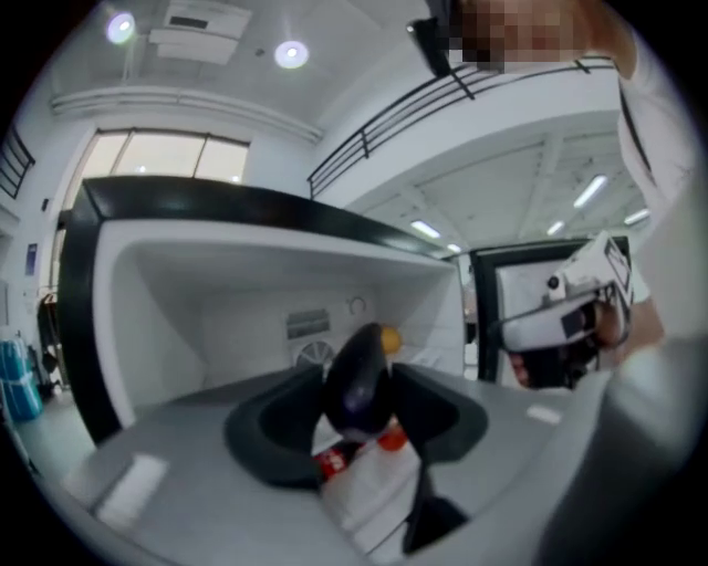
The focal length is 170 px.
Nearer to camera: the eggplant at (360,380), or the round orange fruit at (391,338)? The eggplant is closest.
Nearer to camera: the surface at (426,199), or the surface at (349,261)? The surface at (349,261) is closest.
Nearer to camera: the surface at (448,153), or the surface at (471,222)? The surface at (448,153) is closest.
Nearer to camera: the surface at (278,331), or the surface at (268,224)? The surface at (268,224) is closest.
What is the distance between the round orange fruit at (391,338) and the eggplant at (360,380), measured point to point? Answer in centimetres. Estimated: 22.6 cm.
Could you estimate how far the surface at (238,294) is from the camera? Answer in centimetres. Estimated at 21.8 cm.
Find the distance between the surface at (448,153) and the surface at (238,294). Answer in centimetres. It comes to 186.6 cm.
